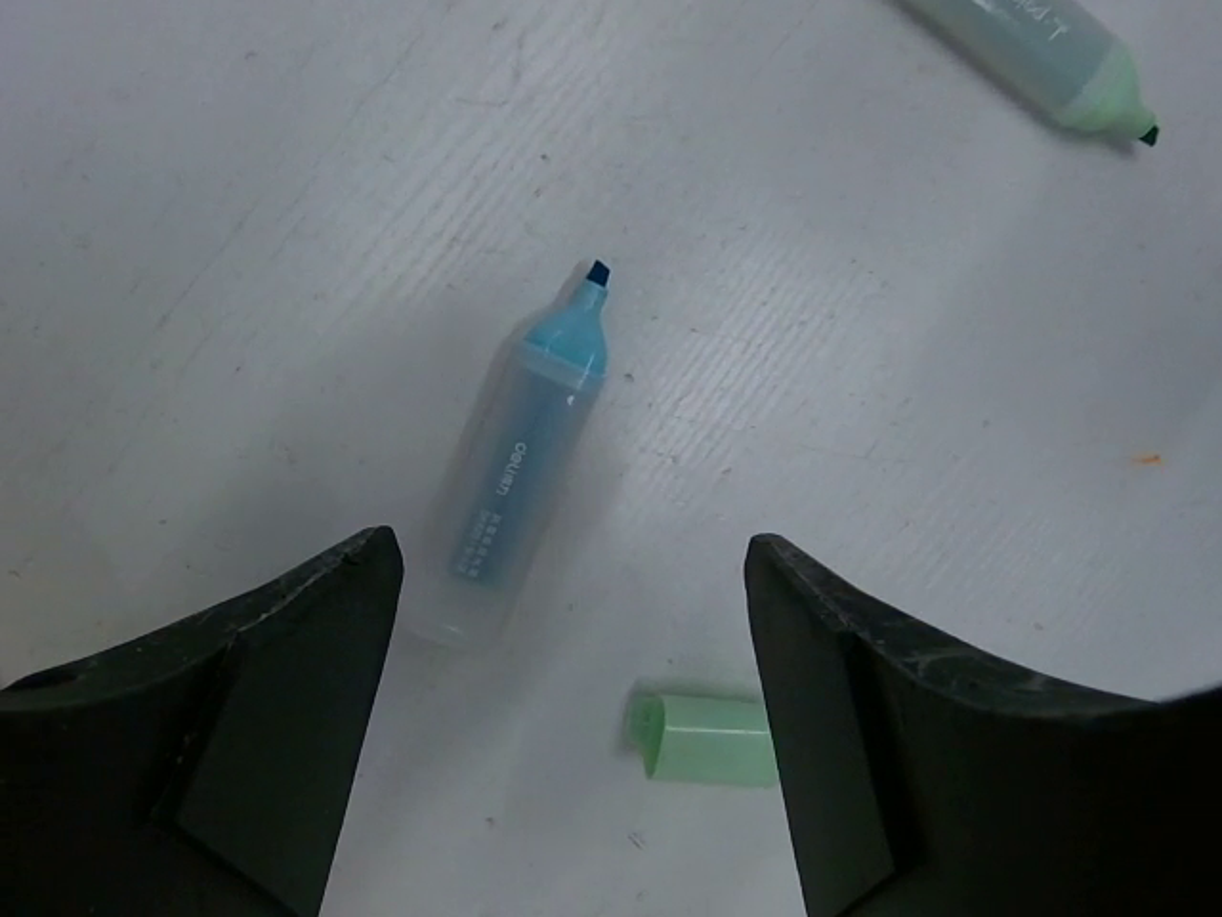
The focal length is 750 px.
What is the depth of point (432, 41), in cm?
17.6
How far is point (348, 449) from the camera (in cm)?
18.9
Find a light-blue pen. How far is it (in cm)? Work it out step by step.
Location: (510, 476)
Endpoints: (445, 642), (596, 262)
Apparent span = sqrt((596 - 445)^2 + (642 - 262)^2) = 409 px
True span: about 10.8 cm
Depth = focal length * true span / apparent span = 750 * 10.8 / 409 = 19.8 cm
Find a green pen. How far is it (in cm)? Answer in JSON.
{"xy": [1045, 48], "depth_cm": 19.3}
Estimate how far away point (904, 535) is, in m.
0.22
